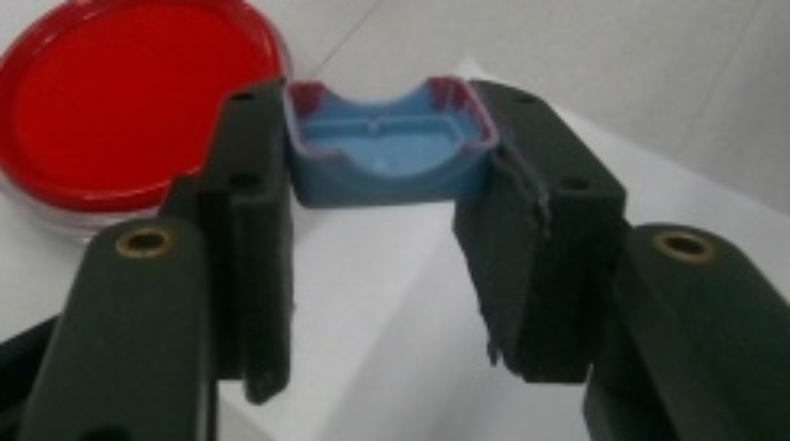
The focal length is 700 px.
What's the biggest dimension of the small blue cap near (x=388, y=143)? Answer in inches.

Probably 0.9 inches.

Which is at a greater distance from the camera, the small blue cap near (x=388, y=143) or the round red dish near (x=127, y=107)?

the round red dish

